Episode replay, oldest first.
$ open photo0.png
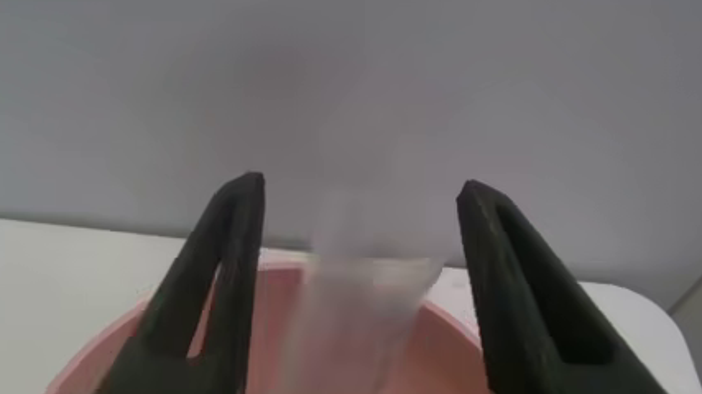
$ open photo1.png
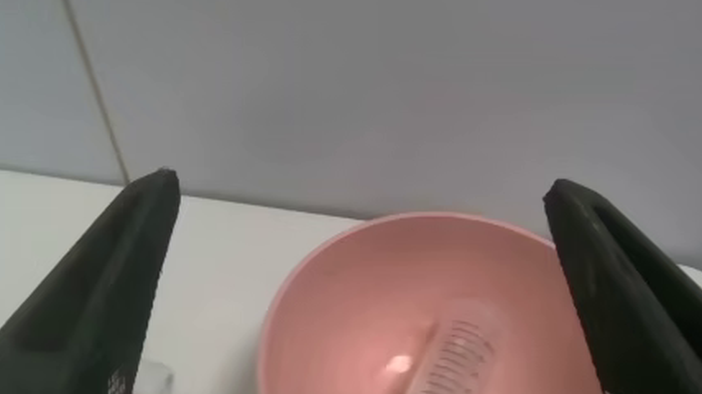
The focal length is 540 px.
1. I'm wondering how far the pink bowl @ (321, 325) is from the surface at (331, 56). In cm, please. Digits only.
13
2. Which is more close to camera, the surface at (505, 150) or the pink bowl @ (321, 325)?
pink bowl @ (321, 325)
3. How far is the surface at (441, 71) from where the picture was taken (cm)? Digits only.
27
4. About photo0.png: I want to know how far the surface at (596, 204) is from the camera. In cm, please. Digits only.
24
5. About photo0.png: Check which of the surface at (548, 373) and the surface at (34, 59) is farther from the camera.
surface at (34, 59)
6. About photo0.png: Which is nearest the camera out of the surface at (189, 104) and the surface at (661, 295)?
surface at (189, 104)
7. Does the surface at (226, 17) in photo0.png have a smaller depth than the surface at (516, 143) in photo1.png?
Yes.
